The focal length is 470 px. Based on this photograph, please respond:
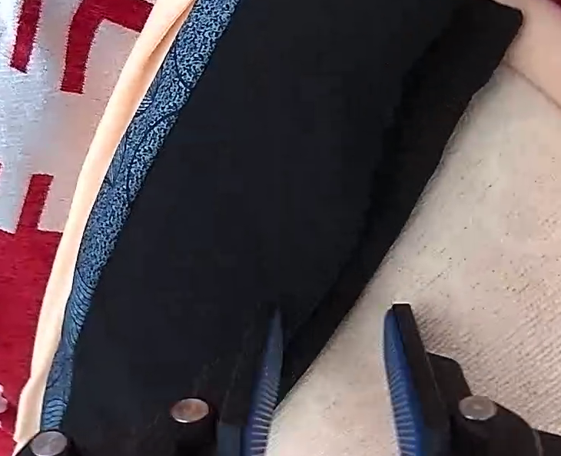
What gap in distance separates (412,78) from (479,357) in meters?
0.079

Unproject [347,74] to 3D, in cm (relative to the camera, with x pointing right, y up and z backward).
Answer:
(2.0, 4.6, -13.4)

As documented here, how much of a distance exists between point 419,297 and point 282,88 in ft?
0.260

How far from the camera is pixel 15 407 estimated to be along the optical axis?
43.9cm

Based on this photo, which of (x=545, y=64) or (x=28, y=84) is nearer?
(x=545, y=64)

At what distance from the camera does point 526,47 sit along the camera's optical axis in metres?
0.106

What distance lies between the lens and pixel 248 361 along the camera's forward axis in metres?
0.100

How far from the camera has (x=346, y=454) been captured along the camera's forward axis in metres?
0.137

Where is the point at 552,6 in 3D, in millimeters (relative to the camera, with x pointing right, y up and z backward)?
(72, 59, -100)

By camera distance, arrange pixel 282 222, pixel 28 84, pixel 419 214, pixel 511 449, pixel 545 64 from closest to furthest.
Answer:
1. pixel 511 449
2. pixel 545 64
3. pixel 419 214
4. pixel 282 222
5. pixel 28 84

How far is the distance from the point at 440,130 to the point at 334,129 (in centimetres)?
3.3

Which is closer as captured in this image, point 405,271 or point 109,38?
point 405,271

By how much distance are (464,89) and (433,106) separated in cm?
1.0

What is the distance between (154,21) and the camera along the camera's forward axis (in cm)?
23.9

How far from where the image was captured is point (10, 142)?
0.252 metres

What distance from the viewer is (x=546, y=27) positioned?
10.2 cm

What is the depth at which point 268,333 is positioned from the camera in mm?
114

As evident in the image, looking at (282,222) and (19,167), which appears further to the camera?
(19,167)

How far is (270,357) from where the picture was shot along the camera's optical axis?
0.107m

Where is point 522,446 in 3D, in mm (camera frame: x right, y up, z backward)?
(39, -37, -65)

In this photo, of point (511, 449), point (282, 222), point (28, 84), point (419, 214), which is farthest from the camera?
point (28, 84)

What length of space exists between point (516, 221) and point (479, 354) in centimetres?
3.5

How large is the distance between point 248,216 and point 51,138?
6.81 inches
